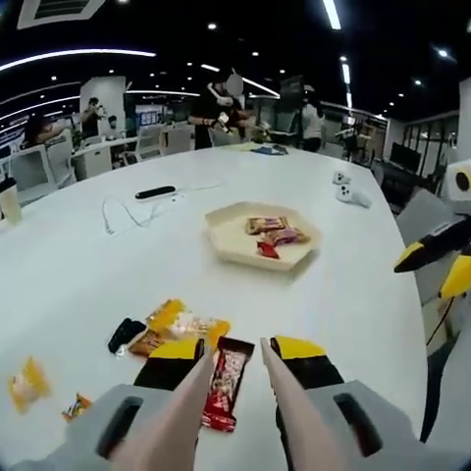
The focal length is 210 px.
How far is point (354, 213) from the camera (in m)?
0.545
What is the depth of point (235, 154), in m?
1.191
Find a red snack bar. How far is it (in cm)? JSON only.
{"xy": [235, 352], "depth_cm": 18.3}
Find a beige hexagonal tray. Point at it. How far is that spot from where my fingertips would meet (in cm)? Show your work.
Where the fingertips would meet: at (229, 321), depth ≈ 12.4 cm
Beige hexagonal tray: at (221, 226), depth ≈ 40.9 cm
Forward = object depth − fingertip depth = 40.9 − 12.4 = 28.5 cm
Right of the fingertips ≈ -2.2 cm
Down from the fingertips ≈ -8.0 cm
Total distance = √(forward² + right² + down²) = √(28.5² + (-2.2)² + (-8.0)²) = 29.7 cm
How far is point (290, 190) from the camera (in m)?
0.650
